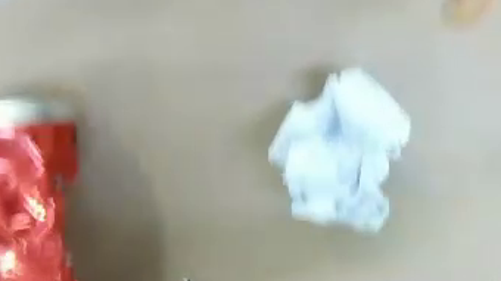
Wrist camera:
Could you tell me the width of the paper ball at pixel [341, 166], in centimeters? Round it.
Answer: About 4 cm.
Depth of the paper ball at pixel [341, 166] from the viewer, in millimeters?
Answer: Around 188 mm.
